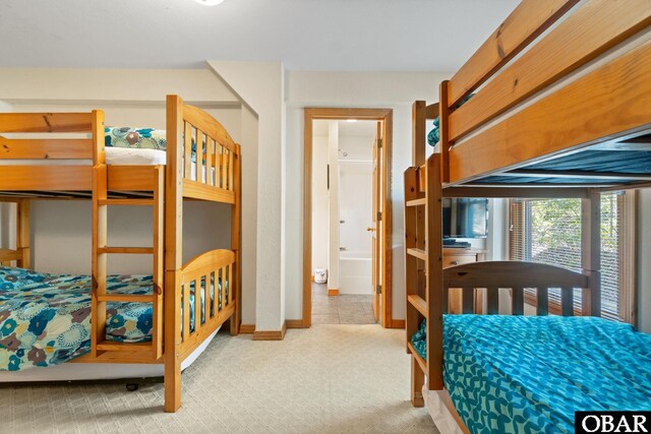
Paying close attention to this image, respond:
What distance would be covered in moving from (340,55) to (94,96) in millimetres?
2210

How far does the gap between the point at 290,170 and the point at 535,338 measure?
2.13m

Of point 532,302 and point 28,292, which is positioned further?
point 532,302

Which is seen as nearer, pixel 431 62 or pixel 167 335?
pixel 167 335

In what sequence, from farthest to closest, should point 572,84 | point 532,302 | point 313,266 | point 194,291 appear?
point 313,266
point 532,302
point 194,291
point 572,84

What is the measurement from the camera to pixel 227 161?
7.62 ft

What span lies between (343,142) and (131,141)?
131 inches

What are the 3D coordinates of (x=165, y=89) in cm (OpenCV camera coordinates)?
(-144, -114, 262)

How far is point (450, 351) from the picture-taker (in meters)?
1.16

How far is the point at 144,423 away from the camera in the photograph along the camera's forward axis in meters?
1.41

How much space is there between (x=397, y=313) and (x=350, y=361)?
812 millimetres

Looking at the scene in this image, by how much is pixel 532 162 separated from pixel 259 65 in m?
2.36

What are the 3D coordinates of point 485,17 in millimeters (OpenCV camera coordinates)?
(1070, -1332, 1954)

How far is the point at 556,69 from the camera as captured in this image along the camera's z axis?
606 millimetres

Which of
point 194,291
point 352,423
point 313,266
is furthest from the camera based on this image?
point 313,266

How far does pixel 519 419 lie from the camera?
0.72 metres

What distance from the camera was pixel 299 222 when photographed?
271 centimetres

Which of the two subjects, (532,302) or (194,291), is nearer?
(194,291)

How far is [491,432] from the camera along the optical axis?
0.80 m

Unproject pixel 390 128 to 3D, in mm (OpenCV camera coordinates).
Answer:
(596, -816, 2699)

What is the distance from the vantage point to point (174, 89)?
2.62 metres

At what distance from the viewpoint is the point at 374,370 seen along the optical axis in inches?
75.5

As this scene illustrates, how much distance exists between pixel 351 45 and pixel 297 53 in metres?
0.44
